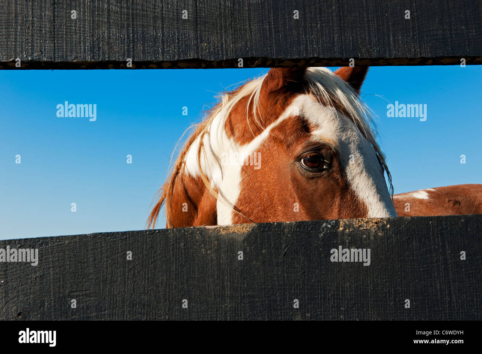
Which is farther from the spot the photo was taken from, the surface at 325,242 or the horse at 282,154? The horse at 282,154.
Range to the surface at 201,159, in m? 0.944 m.
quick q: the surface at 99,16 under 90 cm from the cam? Yes.
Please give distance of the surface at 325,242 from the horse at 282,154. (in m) 0.422 m.
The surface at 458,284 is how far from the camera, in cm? 42.2 cm.
